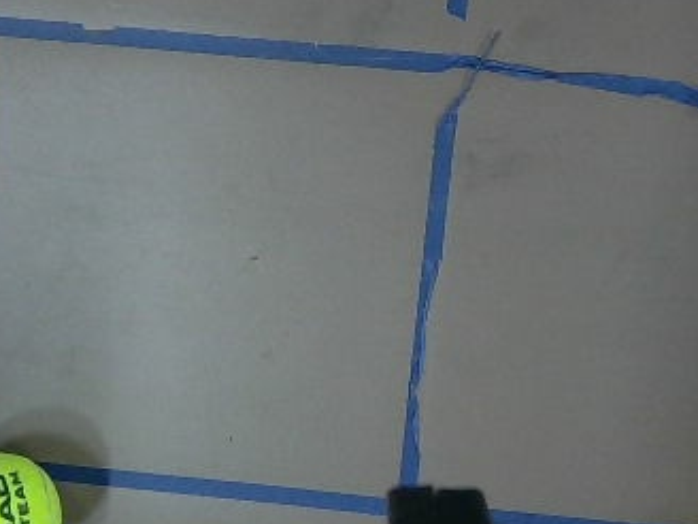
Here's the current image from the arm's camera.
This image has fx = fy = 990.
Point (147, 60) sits 50.4 cm from the camera.
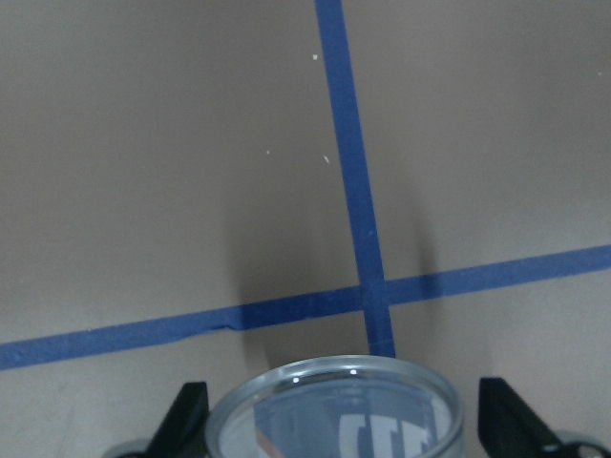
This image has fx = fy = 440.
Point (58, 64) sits 16.1 cm from the camera.
